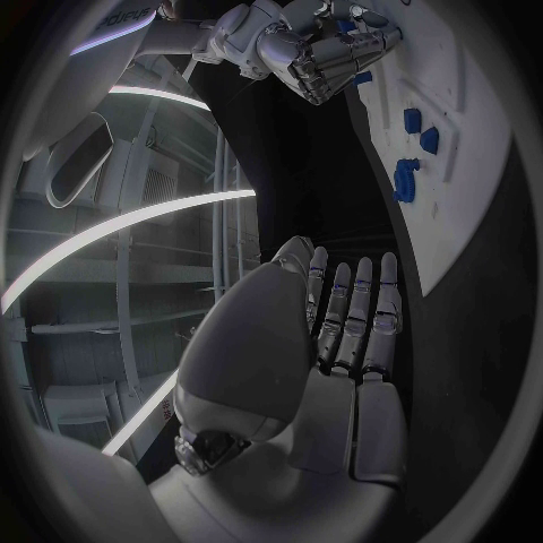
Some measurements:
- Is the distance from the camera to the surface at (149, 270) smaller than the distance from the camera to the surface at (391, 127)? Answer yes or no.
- no
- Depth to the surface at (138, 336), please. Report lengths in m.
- 1.70 m
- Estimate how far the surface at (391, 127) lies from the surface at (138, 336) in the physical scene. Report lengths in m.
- 2.82 m
